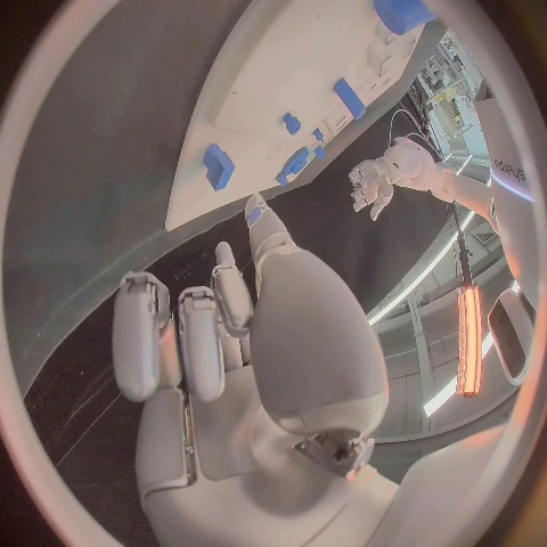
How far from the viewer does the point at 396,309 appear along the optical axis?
2449mm

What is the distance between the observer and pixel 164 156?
0.260 feet

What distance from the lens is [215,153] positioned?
0.10 metres

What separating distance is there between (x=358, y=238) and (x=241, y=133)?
124.5 cm

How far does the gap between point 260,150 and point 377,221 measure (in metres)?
1.27

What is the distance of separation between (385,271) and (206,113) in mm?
1531

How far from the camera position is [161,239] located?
160mm

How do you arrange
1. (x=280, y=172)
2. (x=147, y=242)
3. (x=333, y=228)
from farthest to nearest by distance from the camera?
1. (x=333, y=228)
2. (x=280, y=172)
3. (x=147, y=242)

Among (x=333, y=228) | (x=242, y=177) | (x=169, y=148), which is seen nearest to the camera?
(x=169, y=148)

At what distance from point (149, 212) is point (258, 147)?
0.420 ft

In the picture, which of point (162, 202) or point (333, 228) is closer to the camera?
point (162, 202)

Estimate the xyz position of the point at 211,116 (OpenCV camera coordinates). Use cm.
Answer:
(-3.5, -7.6, 7.1)

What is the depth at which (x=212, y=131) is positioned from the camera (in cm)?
8.9

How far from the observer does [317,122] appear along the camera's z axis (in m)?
0.19

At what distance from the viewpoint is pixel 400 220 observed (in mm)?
1001

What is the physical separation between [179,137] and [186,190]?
0.05 metres

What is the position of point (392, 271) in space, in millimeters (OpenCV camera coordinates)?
(1129, -9, 1135)

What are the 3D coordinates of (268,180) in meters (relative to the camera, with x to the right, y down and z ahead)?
(0.000, -0.148, 0.286)

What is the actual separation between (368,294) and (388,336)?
2.14m

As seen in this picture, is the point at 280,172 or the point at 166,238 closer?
the point at 166,238

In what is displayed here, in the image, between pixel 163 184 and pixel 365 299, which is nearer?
pixel 163 184

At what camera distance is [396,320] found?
7.879ft

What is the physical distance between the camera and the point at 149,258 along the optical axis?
6.43 inches
